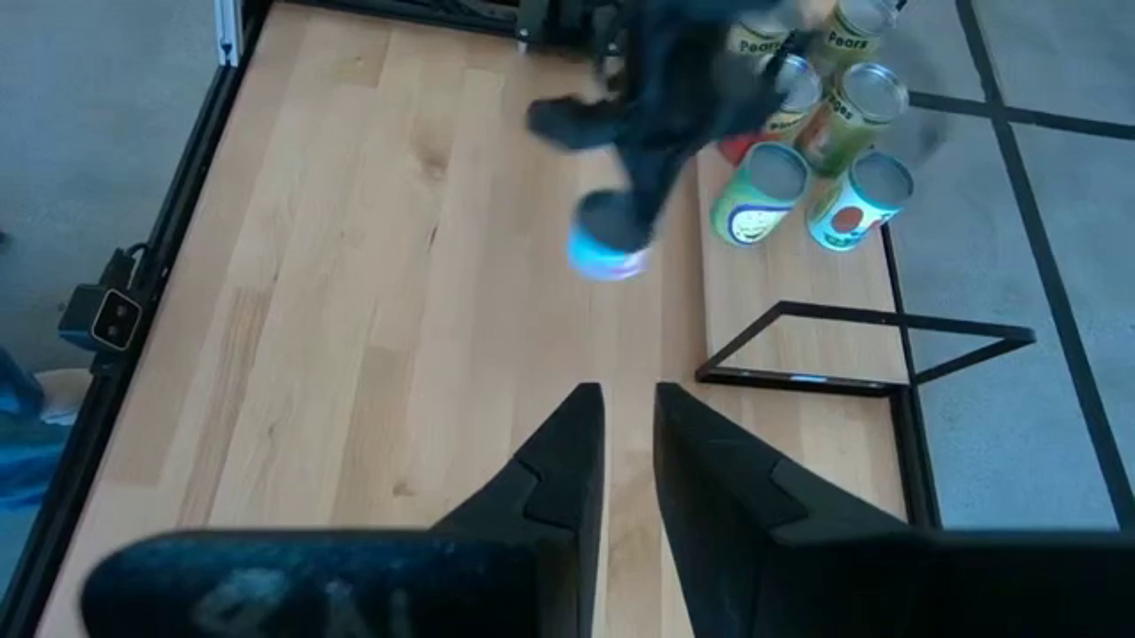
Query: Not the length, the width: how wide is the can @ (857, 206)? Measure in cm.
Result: 5.7 cm.
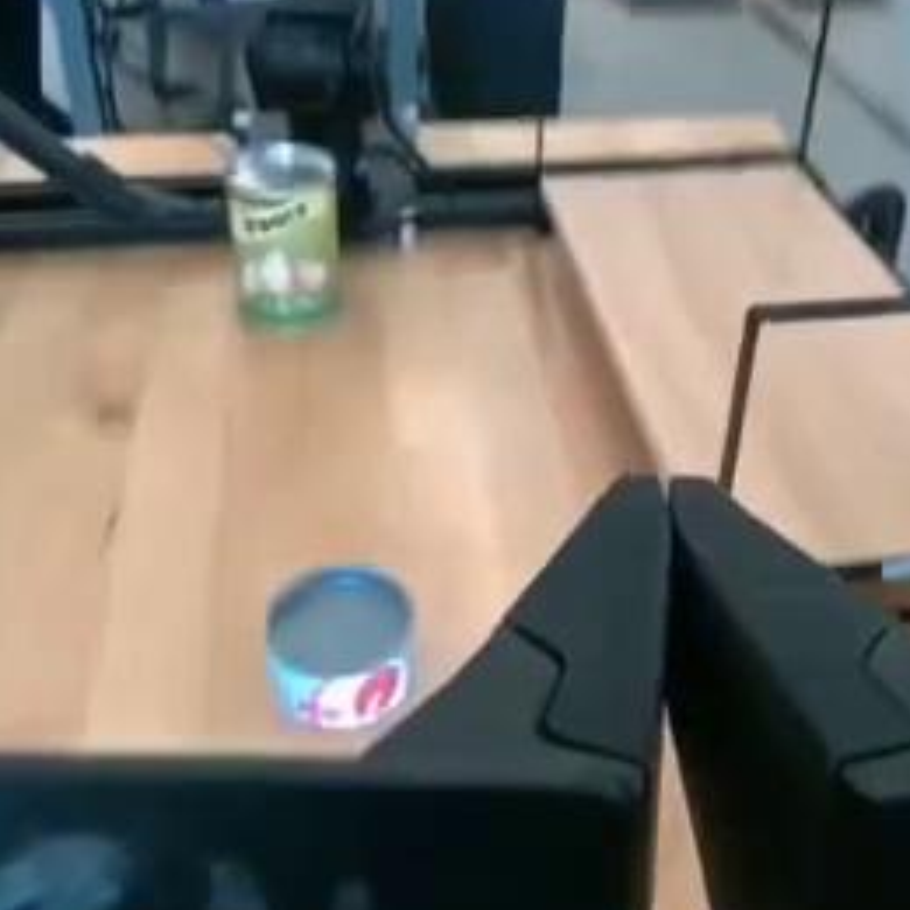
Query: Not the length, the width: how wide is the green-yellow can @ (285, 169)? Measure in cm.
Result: 6.3 cm.
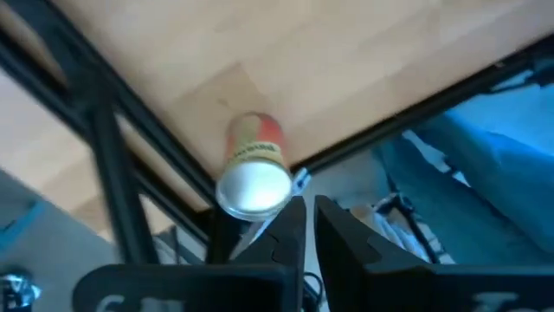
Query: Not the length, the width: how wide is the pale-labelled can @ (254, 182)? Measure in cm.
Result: 5.7 cm.
